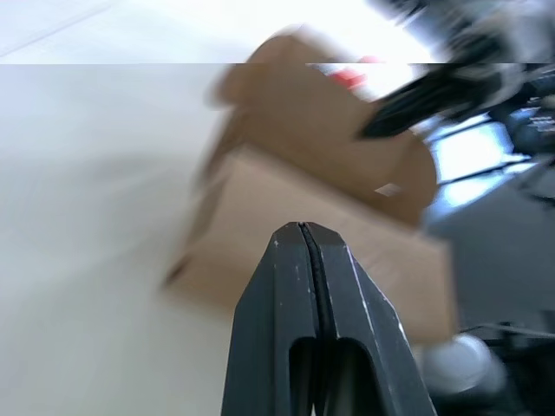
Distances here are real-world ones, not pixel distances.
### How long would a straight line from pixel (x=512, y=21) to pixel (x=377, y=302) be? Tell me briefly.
The straight-line distance between pixel (x=512, y=21) and pixel (x=377, y=302) is 25.7 cm.

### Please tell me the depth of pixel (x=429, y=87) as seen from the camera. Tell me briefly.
Measured from the camera, pixel (x=429, y=87) is 24.5 cm away.

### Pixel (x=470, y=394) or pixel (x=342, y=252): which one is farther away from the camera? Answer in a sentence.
Given pixel (x=470, y=394) and pixel (x=342, y=252), the farther one from the lens is pixel (x=470, y=394).

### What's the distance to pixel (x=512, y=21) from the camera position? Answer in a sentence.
The estimated depth of pixel (x=512, y=21) from the camera is 22.5 cm.

